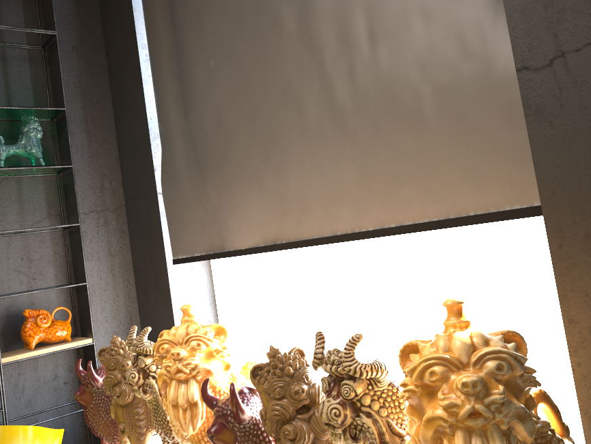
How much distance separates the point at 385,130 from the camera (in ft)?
6.77

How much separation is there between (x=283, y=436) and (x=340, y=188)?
0.99 m

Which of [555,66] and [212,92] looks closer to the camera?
[555,66]

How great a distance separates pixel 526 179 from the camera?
1703 millimetres

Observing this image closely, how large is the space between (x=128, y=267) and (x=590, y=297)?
2857 mm

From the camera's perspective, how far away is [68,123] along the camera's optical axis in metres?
3.55

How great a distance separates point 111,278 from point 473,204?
2.44 meters

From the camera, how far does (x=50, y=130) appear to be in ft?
12.0

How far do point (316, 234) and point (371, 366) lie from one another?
107cm

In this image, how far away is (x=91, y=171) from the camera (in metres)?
3.61

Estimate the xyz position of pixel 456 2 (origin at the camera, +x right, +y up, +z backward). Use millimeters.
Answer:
(491, 670, -1813)

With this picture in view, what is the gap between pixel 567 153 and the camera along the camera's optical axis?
139 cm

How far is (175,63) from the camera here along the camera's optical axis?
3144 mm

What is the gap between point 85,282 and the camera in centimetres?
342

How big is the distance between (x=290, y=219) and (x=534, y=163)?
1228 millimetres

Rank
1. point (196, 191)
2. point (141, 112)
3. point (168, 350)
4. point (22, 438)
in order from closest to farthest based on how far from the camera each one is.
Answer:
point (168, 350) < point (22, 438) < point (196, 191) < point (141, 112)

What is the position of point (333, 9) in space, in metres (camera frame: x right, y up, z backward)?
(0.14, 0.79, -2.21)

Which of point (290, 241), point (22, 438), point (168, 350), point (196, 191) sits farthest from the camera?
point (196, 191)

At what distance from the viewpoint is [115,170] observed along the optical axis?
12.1 ft

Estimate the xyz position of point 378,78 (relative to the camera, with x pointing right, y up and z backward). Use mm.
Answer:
(289, 497, -2070)

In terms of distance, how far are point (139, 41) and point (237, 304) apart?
1.83 meters

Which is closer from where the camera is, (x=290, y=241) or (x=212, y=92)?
(x=290, y=241)

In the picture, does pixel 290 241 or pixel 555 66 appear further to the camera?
pixel 290 241
